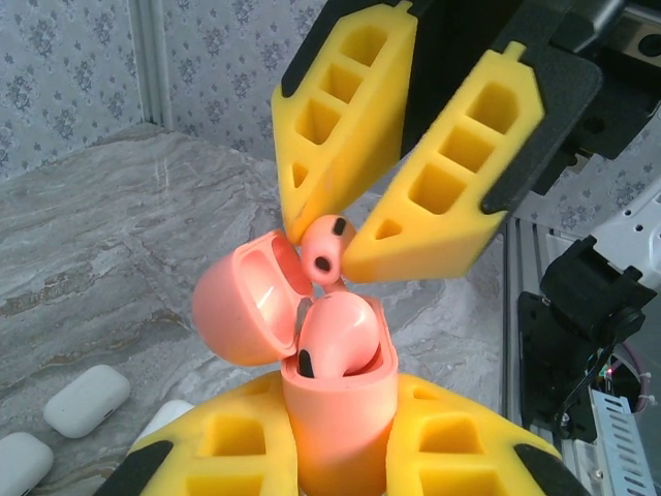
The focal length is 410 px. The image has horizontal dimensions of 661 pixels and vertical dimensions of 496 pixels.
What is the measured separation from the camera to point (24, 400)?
33.9 cm

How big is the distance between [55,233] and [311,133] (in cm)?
52.3

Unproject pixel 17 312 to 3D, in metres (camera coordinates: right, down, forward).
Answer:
(-0.322, 0.065, 0.405)

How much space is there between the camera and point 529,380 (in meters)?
0.432

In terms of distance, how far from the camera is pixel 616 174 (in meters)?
0.631

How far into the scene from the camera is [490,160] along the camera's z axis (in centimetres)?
9.0

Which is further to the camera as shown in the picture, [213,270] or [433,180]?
[433,180]

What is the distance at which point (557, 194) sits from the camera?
0.680 metres

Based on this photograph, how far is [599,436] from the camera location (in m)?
0.401

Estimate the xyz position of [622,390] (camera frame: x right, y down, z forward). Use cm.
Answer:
(32.5, 16.0, 45.4)

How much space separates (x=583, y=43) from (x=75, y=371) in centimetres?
43.3

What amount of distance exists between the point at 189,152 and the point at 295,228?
2.257ft

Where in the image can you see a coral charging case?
[341, 413]

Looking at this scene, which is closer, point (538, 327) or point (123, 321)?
point (123, 321)

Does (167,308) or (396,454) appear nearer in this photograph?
(396,454)

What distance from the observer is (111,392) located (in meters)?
0.337

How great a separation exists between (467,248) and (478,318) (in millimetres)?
446

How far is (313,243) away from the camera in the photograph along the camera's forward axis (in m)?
0.101
